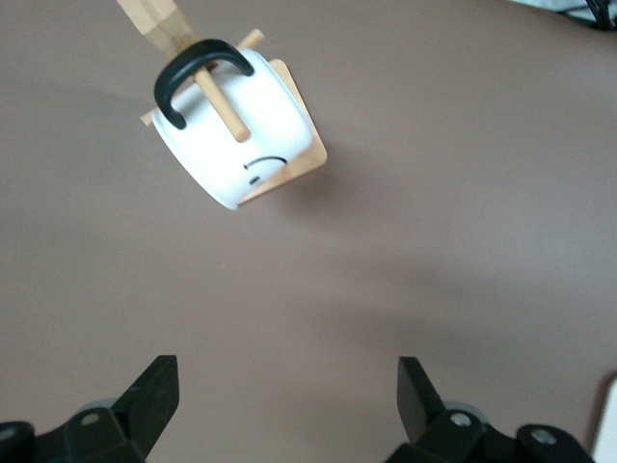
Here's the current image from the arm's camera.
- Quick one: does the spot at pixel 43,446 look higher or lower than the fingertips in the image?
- The spot at pixel 43,446 is lower in the image.
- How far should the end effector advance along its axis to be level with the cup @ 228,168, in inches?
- Still 4.2 in.
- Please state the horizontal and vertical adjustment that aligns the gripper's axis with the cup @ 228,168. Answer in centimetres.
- The gripper should go 4.8 cm left and 10.0 cm up.
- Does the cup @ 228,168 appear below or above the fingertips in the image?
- The cup @ 228,168 appears above the fingertips in the image.
